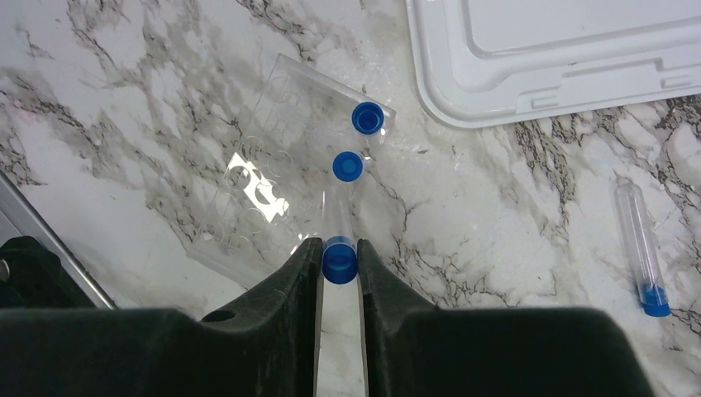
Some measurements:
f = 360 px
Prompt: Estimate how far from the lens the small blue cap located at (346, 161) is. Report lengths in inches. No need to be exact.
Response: around 6 in

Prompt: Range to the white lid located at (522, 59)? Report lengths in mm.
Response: around 211 mm

